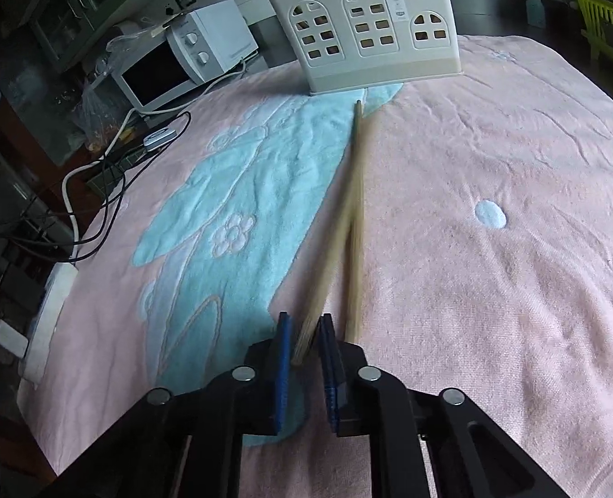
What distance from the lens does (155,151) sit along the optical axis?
0.41 meters

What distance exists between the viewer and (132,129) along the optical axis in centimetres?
82.1

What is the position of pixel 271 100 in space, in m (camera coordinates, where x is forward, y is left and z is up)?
(0.345, 0.048, 0.208)

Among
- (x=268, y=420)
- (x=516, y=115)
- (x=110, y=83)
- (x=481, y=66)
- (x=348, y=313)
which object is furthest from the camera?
(x=110, y=83)

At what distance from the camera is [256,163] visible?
0.803ft

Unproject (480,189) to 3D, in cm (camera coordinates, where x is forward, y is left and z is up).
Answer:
(14.2, -10.6, 3.7)

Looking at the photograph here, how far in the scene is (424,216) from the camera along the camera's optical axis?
0.484 feet

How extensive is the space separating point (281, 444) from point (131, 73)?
3.616ft

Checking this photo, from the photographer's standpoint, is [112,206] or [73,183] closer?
[112,206]

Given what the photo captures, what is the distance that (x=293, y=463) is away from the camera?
0.308ft

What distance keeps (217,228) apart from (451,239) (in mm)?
166

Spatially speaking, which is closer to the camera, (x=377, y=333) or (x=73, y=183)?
(x=377, y=333)

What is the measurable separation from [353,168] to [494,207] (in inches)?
3.96

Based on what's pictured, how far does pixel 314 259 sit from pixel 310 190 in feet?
0.20

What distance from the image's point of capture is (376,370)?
77 millimetres

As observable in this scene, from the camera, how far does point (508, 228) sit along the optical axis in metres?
0.12

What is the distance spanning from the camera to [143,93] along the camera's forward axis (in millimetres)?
766

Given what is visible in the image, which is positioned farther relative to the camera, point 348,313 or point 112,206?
point 112,206

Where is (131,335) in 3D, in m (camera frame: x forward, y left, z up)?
(0.172, 0.132, -0.065)

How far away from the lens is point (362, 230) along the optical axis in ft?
0.51

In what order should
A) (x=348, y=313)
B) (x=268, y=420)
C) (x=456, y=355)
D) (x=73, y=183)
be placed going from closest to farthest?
(x=268, y=420), (x=456, y=355), (x=348, y=313), (x=73, y=183)

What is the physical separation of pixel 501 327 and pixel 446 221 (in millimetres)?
67

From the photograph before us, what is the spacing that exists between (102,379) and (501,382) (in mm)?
255
